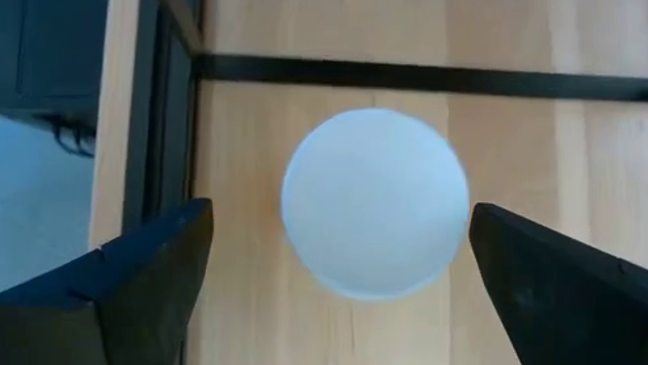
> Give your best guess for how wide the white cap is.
45 mm
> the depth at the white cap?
103 mm
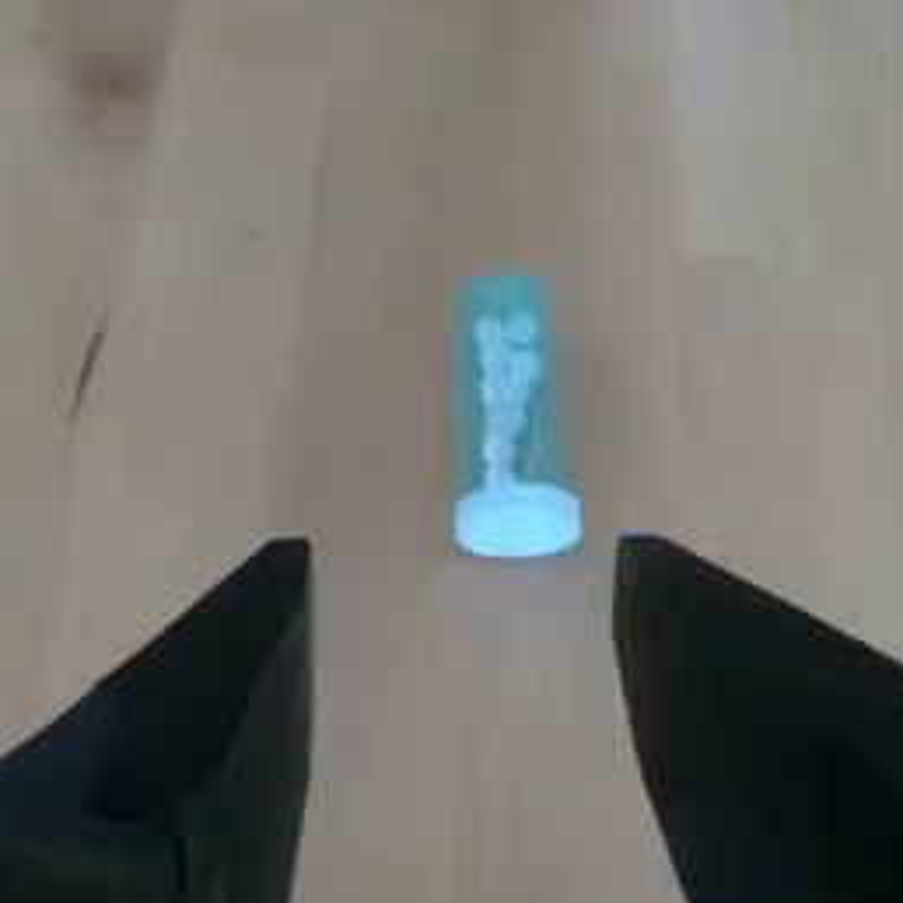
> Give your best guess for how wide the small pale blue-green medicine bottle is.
23 mm
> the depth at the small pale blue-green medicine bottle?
240 mm
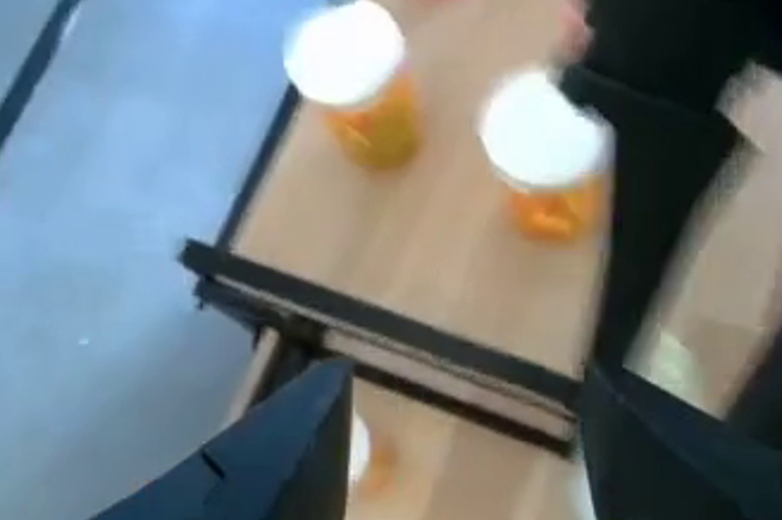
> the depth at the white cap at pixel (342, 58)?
313 mm
